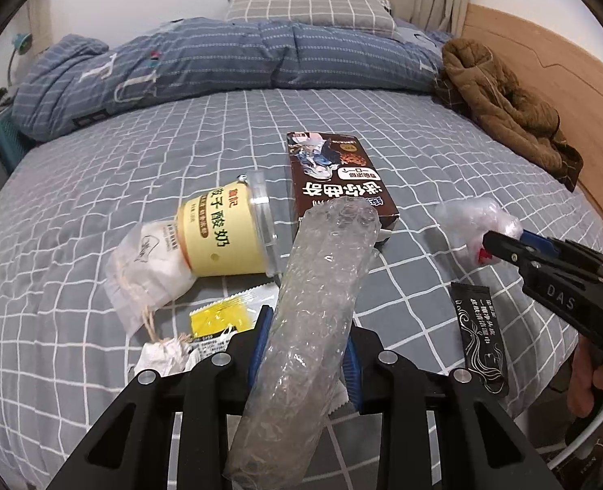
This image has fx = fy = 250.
Question: How far away from the viewer does pixel (474, 381) sit? Roughly is fine. Use a full sentence.
Answer: Along the camera's viewing axis, pixel (474, 381) is 0.06 m out.

Question: Are the camera and pixel (461, 323) more than 0.4 m apart? Answer yes or no.
Answer: No.

Question: Am I right that the grey checked bed near (102, 189) is closer to the camera than pixel (323, 331), or not? Answer yes or no.
Answer: No.

Question: What distance is pixel (430, 99) from the camera at? Roughly is fine. Use a full sentence.
Answer: Pixel (430, 99) has a depth from the camera of 0.75 m.

Question: Depth reading at pixel (136, 292)? Roughly is fine. Use a full sentence.
Answer: Pixel (136, 292) has a depth from the camera of 0.17 m.

Question: How far back is pixel (354, 116) relative to pixel (352, 163), as seen by the camera? Roughly is fine. Use a full sentence.
Answer: The distance from the camera to pixel (354, 116) minus the distance to pixel (352, 163) comes out to 0.25 m.

